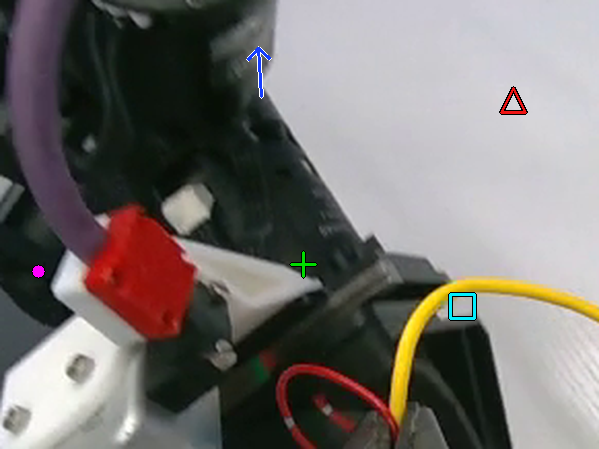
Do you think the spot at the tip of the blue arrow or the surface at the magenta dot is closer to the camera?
spot at the tip of the blue arrow

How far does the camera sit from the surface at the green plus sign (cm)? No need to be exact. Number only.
23

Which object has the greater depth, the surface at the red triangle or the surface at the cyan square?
surface at the red triangle

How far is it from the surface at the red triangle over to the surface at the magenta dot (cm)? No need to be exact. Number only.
30

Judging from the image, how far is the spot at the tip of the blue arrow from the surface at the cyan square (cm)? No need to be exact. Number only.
26

